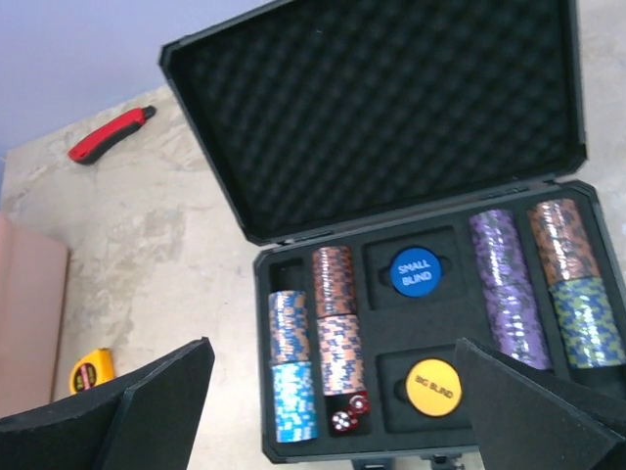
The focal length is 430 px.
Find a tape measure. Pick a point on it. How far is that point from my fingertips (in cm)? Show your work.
Where the fingertips would meet: pixel (333, 345), depth: about 14.6 cm
Tape measure: pixel (92, 372), depth: about 53.3 cm
Ahead = object depth - fingertip depth = 53.3 - 14.6 = 38.7 cm
Right of the fingertips: about -31.2 cm
Down from the fingertips: about 13.2 cm
Distance = sqrt(ahead^2 + right^2 + down^2) = sqrt(38.7^2 + (-31.2)^2 + 13.2^2) = 51.4 cm
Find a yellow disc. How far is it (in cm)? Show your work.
Pixel: (431, 384)
Edges: (433, 358), (433, 416)
Size in pixels = 416 - 358 = 58 px
Actual size: about 4.9 cm
Depth = focal length * actual size / size in pixels = 430 * 4.9 / 58 = 36.3 cm
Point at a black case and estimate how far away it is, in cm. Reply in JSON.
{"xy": [385, 113], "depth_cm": 38.5}
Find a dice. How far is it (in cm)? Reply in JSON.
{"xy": [345, 421], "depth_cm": 38.3}
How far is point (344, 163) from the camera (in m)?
0.415
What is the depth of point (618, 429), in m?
0.062
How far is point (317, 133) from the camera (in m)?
0.405
